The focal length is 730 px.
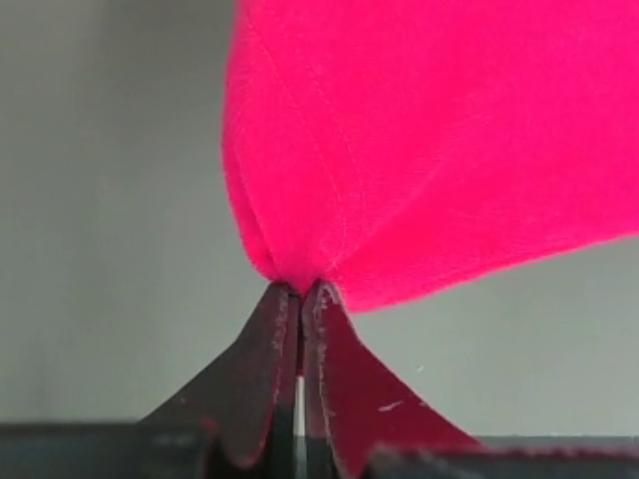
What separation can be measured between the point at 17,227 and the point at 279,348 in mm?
198

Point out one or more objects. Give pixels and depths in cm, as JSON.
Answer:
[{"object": "cloth", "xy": [569, 13], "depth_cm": 24.8}]

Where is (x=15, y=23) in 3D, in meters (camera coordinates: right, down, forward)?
(-0.105, -0.075, 0.244)

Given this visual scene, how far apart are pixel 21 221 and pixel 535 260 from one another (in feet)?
0.667

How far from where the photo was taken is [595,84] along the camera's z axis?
255 mm

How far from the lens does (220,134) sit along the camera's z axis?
266 millimetres

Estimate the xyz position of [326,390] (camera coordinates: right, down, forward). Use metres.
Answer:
(0.001, 0.019, 0.090)

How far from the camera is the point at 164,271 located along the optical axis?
0.283 metres

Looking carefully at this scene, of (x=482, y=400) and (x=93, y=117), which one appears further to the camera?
(x=482, y=400)

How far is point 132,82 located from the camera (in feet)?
0.839

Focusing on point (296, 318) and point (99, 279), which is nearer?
point (296, 318)

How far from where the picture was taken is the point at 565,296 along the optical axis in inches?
12.06

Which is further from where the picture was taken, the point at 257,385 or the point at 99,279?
the point at 99,279

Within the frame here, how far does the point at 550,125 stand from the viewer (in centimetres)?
25.5

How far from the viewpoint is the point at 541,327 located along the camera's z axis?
0.311 m

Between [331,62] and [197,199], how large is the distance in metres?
0.076

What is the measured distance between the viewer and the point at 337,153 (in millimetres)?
231

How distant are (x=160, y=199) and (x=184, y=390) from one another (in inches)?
7.41
